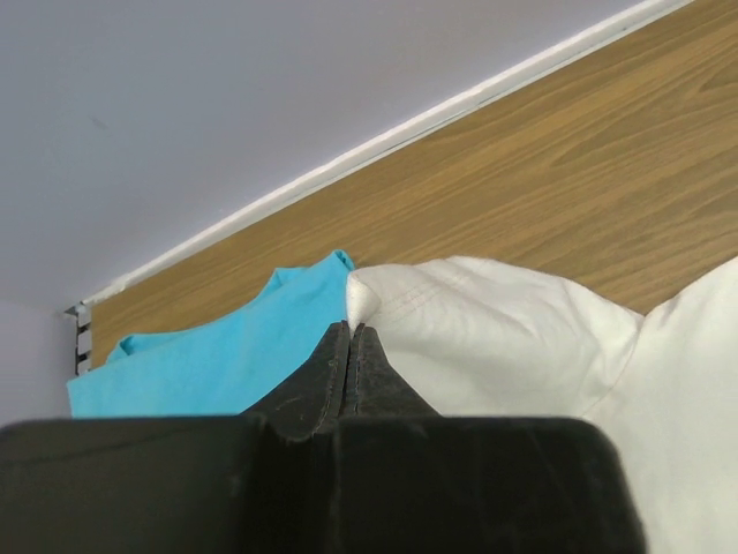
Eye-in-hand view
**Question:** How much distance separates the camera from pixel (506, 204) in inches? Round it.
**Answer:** Roughly 12 inches.

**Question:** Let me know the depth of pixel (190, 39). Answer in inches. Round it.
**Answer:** Maybe 10 inches.

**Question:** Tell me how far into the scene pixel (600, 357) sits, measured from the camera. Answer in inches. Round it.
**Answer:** 10 inches from the camera.

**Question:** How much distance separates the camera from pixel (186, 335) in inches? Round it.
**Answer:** Depth: 14 inches.

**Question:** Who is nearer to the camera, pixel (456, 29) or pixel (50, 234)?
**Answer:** Should be pixel (456, 29).

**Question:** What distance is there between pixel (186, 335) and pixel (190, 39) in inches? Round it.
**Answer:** They're about 8 inches apart.

